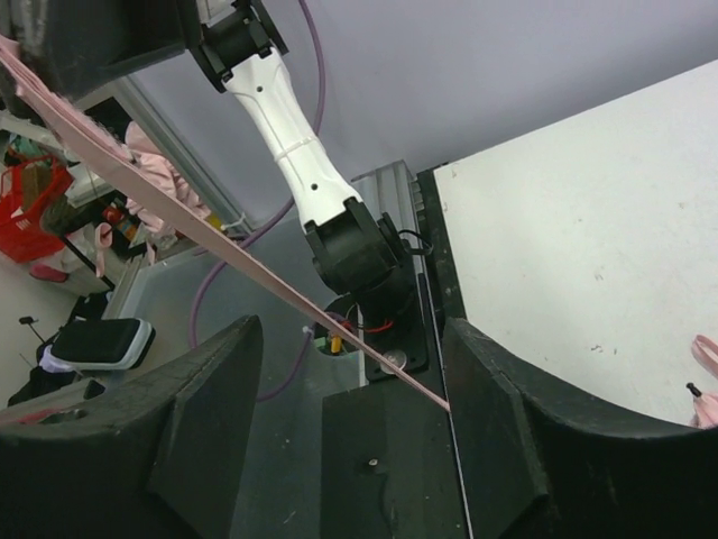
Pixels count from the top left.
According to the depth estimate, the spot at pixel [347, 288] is 49 centimetres from the camera.
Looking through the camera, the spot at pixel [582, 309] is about 47 centimetres away.
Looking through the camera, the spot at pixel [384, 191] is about 74 centimetres away.
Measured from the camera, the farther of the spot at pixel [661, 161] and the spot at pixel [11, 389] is the spot at pixel [11, 389].
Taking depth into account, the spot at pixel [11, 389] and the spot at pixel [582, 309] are 252 centimetres apart.
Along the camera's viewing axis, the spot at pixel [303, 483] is 47 centimetres out.
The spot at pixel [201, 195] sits 78 centimetres from the camera.
